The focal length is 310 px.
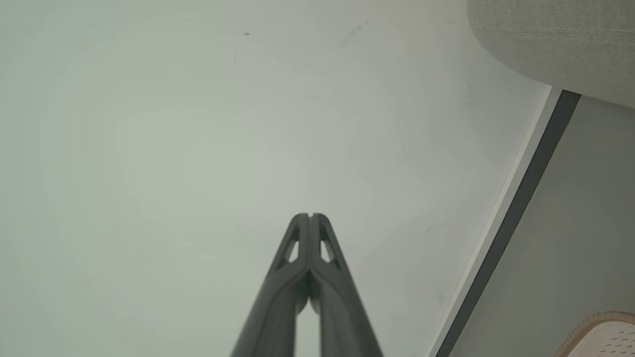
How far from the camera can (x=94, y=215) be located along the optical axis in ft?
1.927

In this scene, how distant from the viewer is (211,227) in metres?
0.618

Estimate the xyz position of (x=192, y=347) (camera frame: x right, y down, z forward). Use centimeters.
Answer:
(-33.7, 45.3, 75.8)

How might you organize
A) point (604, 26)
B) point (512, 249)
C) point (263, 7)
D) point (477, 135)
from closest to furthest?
point (604, 26) < point (263, 7) < point (477, 135) < point (512, 249)

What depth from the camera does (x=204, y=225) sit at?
0.615 metres

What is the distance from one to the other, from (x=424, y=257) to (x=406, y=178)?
0.204 metres

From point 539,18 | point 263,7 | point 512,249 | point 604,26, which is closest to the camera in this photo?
point 604,26

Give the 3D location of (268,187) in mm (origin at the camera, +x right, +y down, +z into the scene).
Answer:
(-99, 19, 589)

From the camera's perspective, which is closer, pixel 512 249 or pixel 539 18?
pixel 539 18

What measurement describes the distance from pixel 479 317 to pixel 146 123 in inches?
34.94

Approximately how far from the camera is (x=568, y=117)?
55.2 centimetres

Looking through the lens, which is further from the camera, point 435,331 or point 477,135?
point 435,331

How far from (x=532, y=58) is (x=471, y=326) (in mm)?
747

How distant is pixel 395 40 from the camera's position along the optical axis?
49.7 centimetres

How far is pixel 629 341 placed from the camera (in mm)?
319

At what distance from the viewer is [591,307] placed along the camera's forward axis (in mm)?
481

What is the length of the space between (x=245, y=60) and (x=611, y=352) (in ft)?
2.107

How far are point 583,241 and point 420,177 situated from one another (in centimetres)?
30.4

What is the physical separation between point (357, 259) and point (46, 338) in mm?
828

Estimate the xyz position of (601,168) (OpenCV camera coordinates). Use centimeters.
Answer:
(48.2, -1.8, 50.1)

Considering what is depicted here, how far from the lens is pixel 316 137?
1.818 ft

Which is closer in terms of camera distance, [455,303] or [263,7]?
[263,7]

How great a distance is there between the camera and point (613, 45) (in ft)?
0.627
